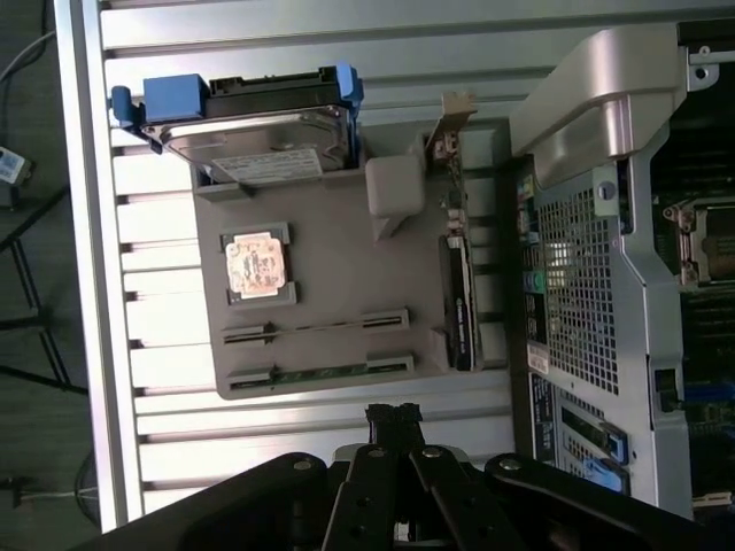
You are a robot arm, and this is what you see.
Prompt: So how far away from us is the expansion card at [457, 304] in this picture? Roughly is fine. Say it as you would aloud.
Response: Twenty-nine centimetres.

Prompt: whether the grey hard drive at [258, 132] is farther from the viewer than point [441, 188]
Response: No.

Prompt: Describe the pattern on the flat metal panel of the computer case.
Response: A grid of small holes

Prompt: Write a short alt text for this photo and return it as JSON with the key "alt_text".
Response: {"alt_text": "A robot gripper above a grey tray of computer parts, next to an open metal computer case"}

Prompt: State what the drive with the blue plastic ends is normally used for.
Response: Storing computer data

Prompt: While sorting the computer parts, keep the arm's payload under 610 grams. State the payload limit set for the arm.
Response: The arm's payload must stay under 610 grams.

